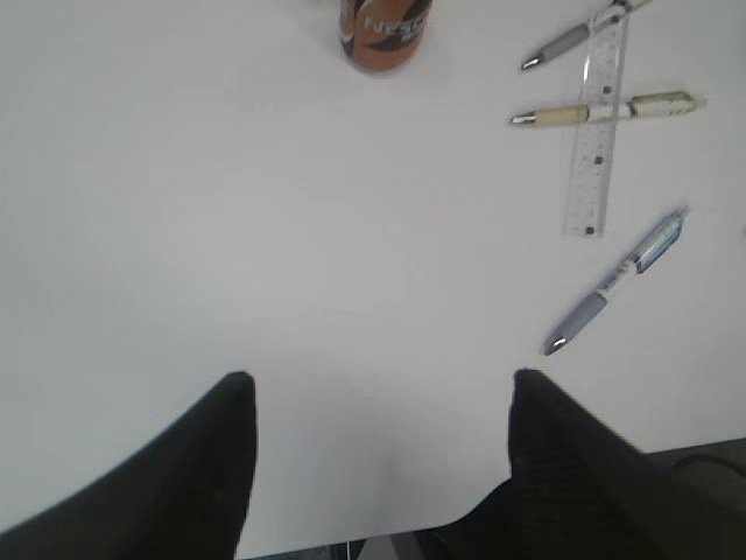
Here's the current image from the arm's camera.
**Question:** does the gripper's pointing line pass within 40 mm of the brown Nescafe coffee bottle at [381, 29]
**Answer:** no

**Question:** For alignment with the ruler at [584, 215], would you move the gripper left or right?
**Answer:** right

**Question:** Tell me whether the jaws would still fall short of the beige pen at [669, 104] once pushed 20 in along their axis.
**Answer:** no

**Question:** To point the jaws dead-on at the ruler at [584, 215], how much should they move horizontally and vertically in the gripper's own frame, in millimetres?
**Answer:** right: 144 mm and down: 43 mm

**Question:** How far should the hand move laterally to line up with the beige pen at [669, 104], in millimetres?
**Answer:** right: 208 mm

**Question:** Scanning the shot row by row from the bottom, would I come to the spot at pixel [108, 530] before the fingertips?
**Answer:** yes

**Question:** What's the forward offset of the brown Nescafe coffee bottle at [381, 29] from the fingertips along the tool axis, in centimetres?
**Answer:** 27.2 cm

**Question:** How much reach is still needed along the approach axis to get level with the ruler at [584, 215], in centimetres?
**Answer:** 29.2 cm

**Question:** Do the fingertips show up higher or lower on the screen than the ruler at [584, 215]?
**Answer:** lower

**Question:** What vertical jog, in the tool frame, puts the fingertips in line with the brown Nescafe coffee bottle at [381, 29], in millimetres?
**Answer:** up: 78 mm

